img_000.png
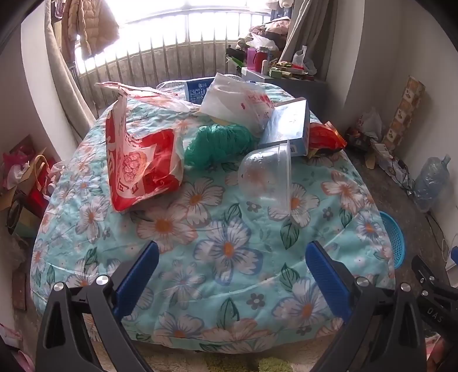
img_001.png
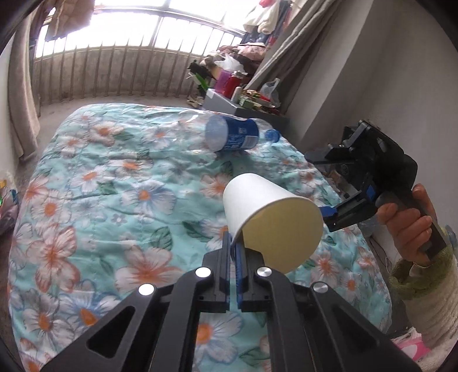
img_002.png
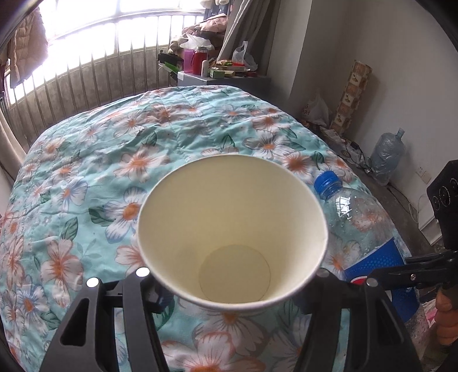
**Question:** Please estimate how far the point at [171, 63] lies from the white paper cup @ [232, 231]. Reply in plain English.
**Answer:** The distance is about 166.2 centimetres.

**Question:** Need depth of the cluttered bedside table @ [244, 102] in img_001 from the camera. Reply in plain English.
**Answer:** Estimated at 98.1 centimetres.

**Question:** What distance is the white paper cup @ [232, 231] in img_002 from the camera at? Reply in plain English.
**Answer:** Its depth is about 12.0 centimetres.

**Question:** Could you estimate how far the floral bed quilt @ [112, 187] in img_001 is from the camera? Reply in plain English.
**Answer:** Its depth is about 18.7 centimetres.

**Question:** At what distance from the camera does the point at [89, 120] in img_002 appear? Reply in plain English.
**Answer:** Roughly 27.0 centimetres.

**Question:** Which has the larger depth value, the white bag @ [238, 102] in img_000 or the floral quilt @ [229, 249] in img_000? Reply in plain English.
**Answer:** The white bag, it's more distant.

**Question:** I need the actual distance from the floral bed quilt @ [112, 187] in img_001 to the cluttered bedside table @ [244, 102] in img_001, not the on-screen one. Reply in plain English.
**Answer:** About 96.2 centimetres.

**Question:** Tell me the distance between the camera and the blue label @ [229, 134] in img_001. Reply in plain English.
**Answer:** It's about 26.9 centimetres away.

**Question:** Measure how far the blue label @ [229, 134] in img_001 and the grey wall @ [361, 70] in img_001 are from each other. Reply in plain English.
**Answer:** Looks like 165.4 centimetres.

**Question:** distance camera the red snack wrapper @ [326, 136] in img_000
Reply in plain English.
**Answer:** About 26.9 centimetres.

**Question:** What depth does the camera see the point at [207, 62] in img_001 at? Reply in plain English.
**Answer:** 135.5 centimetres, roughly.

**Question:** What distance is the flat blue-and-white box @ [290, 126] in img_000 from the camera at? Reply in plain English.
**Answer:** The flat blue-and-white box @ [290, 126] in img_000 sits about 25.6 centimetres away.

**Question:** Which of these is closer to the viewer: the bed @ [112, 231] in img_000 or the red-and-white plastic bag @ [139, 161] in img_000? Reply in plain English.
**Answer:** It looks like the bed is nearer.

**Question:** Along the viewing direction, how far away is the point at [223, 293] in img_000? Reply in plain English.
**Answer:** I'd say 15.7 centimetres.

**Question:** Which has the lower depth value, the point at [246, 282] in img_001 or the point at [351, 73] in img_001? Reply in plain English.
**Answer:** The point at [246, 282] in img_001.

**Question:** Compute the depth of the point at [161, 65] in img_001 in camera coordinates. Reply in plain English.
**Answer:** Around 156.4 centimetres.

